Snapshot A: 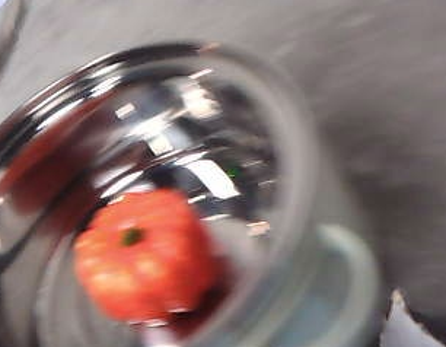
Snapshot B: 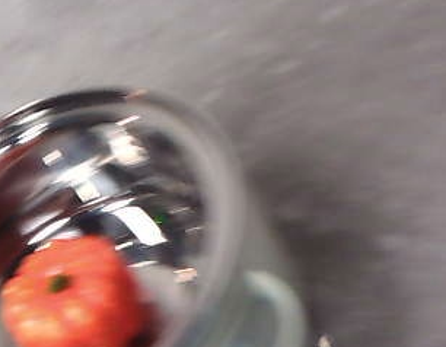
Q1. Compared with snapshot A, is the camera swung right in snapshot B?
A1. yes

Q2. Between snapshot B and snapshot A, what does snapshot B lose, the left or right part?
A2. left

